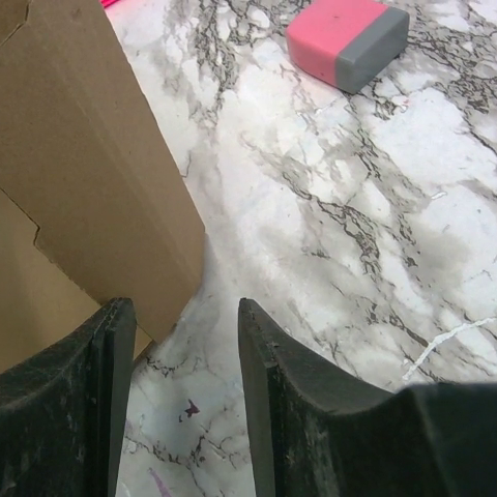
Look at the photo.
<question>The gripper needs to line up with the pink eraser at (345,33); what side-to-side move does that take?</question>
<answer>Right: 7.7 cm</answer>
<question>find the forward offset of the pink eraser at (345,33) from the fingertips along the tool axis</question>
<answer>14.2 cm</answer>
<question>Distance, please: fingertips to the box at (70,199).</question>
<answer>5.4 cm</answer>
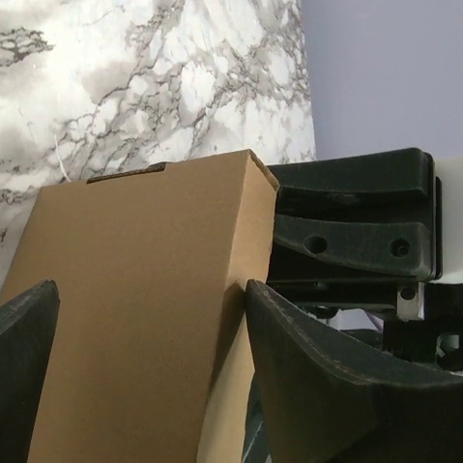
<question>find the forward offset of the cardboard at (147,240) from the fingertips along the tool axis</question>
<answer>2.5 cm</answer>
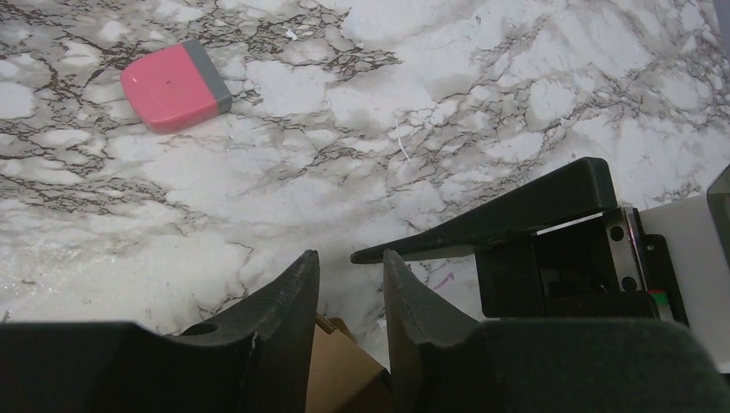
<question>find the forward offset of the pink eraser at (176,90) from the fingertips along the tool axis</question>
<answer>11.2 cm</answer>
